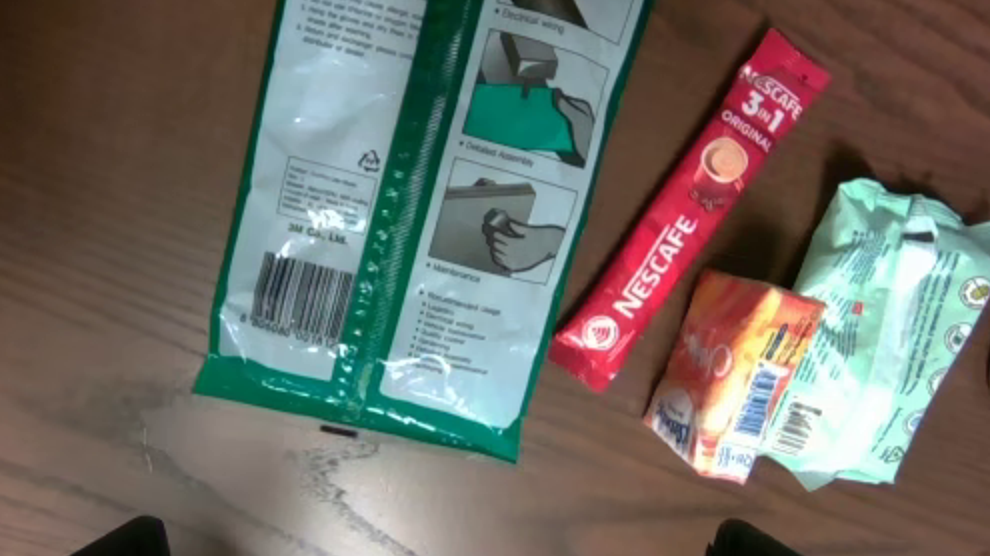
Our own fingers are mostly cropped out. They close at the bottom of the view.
Prompt: Left or right of the gripper: the orange sachet at pixel [739, 373]?
Response: right

Prompt: What two moves in the plane perpendicular to the gripper's axis would put the TCP in line with the green pouch at pixel [411, 185]? Round it.
Response: left by 1 cm, up by 1 cm

Prompt: fingertips to the red Nescafe stick at pixel [691, 217], forward component along the approach axis only? Round it.
Response: 18 cm

Prompt: How far must the jaws travel forward to reach the level of the orange sachet at pixel [739, 373]? Round it.
Response: 13 cm

Prompt: Where's the red Nescafe stick at pixel [691, 217] relative to the claw, left or right?
Response: right

Prompt: distance camera the green pouch at pixel [411, 185]
Round it.
Response: 25 cm

